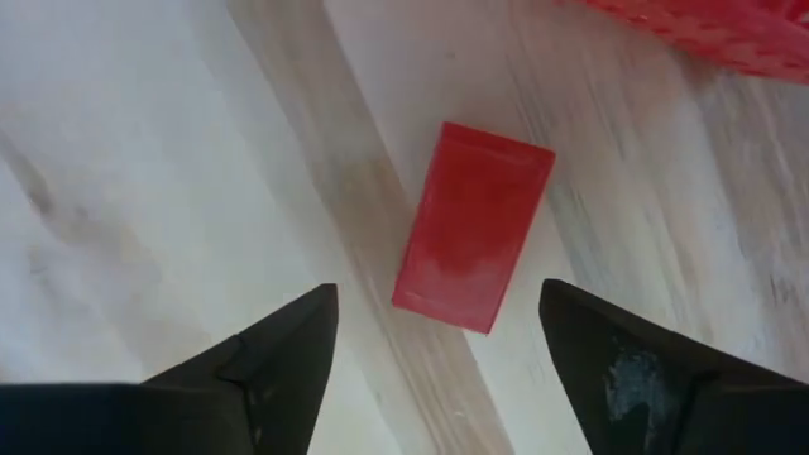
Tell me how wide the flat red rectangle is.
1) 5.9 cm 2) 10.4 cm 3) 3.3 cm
3
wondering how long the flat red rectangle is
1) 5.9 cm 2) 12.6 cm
1
